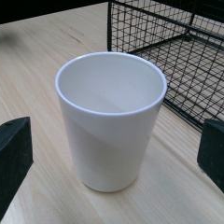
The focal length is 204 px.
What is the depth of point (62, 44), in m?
0.407
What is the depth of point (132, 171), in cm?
16.5
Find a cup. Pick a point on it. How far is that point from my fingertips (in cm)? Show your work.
Where the fingertips would meet: pixel (111, 123), depth ≈ 11.2 cm
Cup: pixel (111, 118), depth ≈ 11.1 cm
Forward = object depth − fingertip depth = 11.1 − 11.2 = -0.1 cm
Right of the fingertips ≈ 0.0 cm
Down from the fingertips ≈ -0.3 cm
Total distance = √(forward² + right² + down²) = √((-0.1)² + 0.0² + (-0.3)²) = 0.3 cm
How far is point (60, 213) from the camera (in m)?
0.171
